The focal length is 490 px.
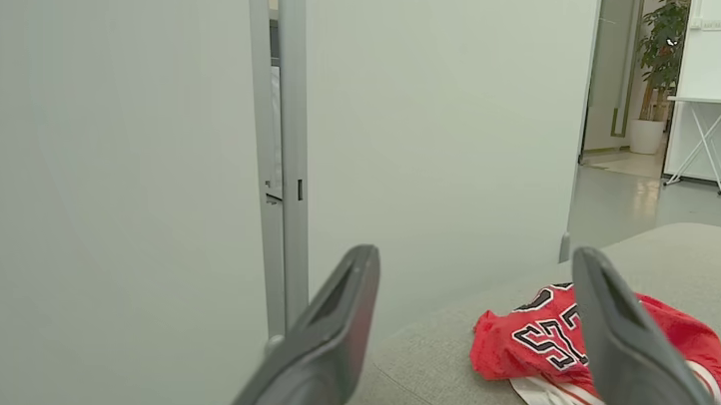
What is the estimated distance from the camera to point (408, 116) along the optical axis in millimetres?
958

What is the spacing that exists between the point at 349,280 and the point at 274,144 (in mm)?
720

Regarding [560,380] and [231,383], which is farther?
[231,383]

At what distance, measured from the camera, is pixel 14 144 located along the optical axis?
602mm

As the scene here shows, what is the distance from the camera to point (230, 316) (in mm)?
796

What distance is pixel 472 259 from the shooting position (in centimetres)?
116.6

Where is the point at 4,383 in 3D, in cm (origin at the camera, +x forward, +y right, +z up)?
(62.7, -40.9, -21.1)

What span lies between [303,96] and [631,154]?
4.963 m

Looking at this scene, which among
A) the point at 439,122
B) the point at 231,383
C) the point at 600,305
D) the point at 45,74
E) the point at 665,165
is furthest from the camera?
the point at 665,165

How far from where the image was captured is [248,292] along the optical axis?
0.809 metres

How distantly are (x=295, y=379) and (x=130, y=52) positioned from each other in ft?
2.201

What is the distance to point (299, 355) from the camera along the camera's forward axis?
0.258 ft

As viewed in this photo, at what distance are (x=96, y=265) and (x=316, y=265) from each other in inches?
12.72

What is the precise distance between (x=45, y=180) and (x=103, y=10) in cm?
20.4

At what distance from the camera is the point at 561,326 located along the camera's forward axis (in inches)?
18.48

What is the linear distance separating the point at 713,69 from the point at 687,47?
27.3cm

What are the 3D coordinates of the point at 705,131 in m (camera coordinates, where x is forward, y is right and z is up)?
(3.421, 2.669, 0.580)

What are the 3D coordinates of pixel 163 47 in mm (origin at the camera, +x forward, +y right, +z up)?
(681, -241, 193)

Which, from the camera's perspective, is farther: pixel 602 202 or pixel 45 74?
pixel 602 202

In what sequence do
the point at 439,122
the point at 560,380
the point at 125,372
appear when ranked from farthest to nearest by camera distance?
the point at 439,122
the point at 125,372
the point at 560,380

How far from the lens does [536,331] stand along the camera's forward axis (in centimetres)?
45.9

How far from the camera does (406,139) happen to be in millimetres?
965

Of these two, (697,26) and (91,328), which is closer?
(91,328)
